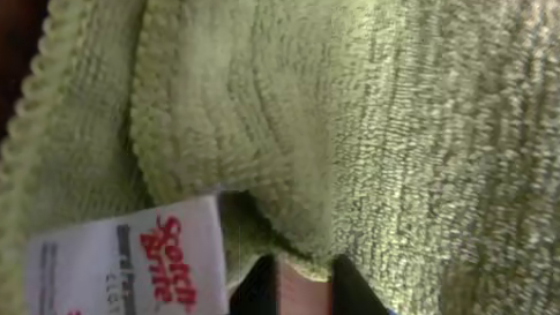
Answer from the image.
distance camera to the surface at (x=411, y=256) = 0.102 meters
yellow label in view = no
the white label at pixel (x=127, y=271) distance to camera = 0.068 meters
